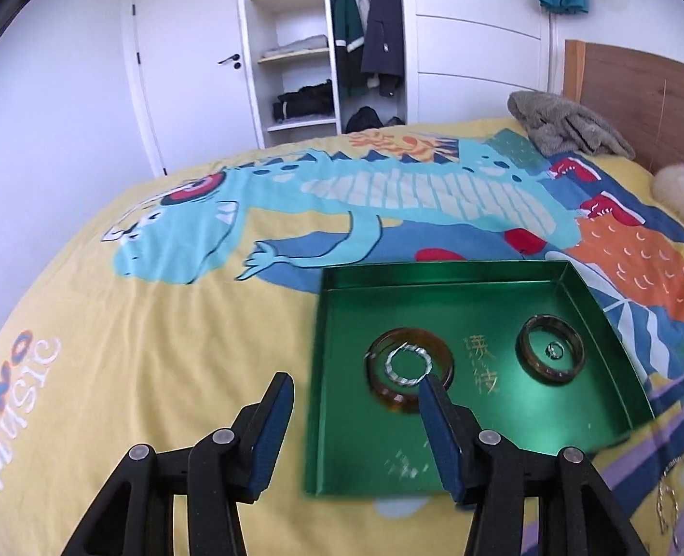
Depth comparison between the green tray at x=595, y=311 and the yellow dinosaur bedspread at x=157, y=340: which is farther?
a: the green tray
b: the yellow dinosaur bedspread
b: the yellow dinosaur bedspread
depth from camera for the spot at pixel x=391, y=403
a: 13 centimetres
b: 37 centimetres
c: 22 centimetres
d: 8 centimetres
c: 22 centimetres
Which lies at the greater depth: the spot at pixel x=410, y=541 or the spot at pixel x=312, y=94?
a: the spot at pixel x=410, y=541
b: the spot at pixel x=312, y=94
b: the spot at pixel x=312, y=94
